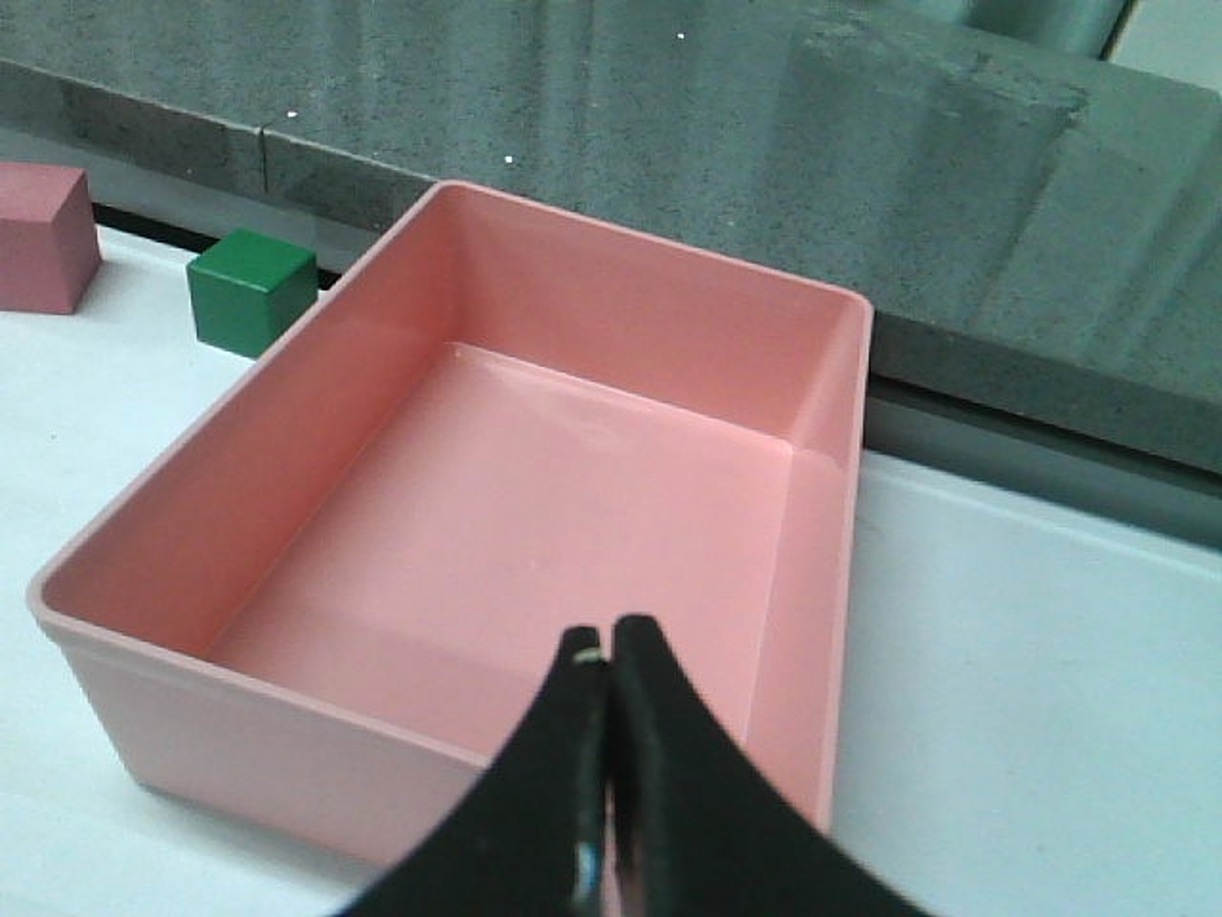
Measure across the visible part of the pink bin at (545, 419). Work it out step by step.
Physical size ≈ 24.9 cm
Edges: (119, 498), (848, 557)
Size in the image = √((848 − 119)² + (557 − 498)²) = 731 px
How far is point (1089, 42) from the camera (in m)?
0.992
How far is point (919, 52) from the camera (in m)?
0.865
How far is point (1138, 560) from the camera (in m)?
0.527
